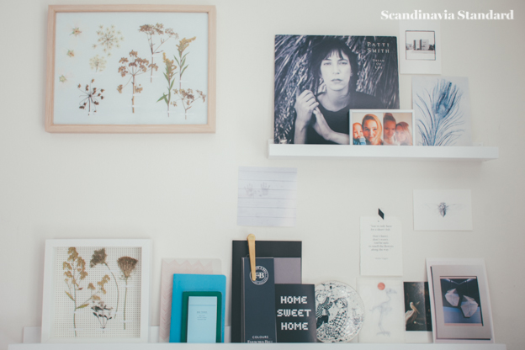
Input: How long would the small printed card near (381, 246) be if I held it up to a ruler?
Output: 0.148 m
Input: The round decorative plate — how wide is it in reality?
Output: 0.151 m
Input: please estimate depth for the small printed card near (381, 246)
Output: 0.973 m
Input: Find the distance between the round decorative plate and the camera.
Output: 0.948 m
Input: How far back from the lens is the dried flower specimen near (74, 279)?
Output: 0.946 m
Input: Measure the dried flower specimen near (74, 279) for me, longest side.
Output: 0.220 m
